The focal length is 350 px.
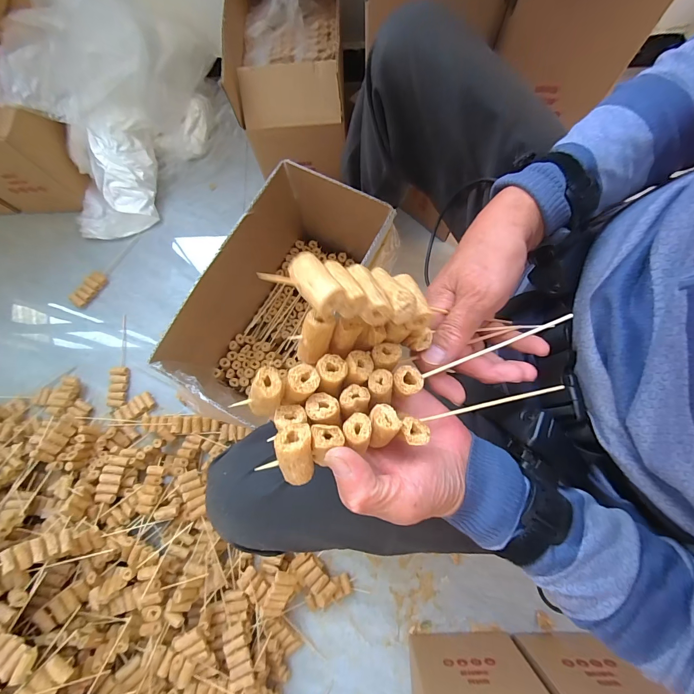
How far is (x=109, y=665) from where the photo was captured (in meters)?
0.56

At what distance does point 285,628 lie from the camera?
2.209 ft

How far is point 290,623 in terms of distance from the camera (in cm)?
68.0

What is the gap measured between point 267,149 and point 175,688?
38.51 inches

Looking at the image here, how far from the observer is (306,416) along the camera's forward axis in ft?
0.69

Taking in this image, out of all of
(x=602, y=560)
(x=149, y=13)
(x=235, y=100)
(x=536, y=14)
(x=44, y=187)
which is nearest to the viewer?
(x=602, y=560)

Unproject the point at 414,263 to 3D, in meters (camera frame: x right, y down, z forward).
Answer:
(0.168, -0.208, 0.868)

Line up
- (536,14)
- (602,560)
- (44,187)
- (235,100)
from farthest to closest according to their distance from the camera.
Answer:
(44,187)
(235,100)
(536,14)
(602,560)

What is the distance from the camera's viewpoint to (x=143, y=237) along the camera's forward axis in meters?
0.88

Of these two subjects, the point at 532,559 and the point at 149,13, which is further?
the point at 149,13

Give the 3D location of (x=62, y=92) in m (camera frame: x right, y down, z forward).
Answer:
(-0.597, -0.534, 0.732)

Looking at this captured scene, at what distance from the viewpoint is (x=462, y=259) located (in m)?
0.25

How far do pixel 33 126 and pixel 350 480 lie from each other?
0.98 metres

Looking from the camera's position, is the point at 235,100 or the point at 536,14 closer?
the point at 536,14

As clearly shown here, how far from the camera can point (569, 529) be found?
0.803 feet

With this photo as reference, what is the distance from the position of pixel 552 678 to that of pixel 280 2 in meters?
1.30

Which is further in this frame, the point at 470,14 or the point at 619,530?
the point at 470,14

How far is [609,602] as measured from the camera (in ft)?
0.77

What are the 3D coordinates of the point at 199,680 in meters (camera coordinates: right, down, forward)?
(-0.245, 0.552, 0.579)

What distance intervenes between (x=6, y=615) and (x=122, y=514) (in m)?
0.19

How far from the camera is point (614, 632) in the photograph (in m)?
0.24

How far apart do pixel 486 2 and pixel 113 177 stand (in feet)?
2.69

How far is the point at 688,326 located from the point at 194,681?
0.81m
